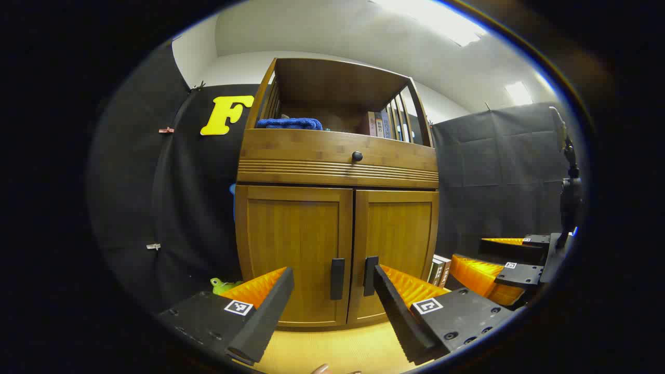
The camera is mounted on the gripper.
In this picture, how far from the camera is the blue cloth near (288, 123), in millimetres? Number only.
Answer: 441
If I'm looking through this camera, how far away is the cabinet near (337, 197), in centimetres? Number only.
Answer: 39.7
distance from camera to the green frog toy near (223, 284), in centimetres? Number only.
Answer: 40.2
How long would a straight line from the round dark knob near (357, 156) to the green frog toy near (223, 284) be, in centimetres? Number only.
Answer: 64.9
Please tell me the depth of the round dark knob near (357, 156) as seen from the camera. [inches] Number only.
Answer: 15.5
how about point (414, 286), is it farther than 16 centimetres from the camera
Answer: no
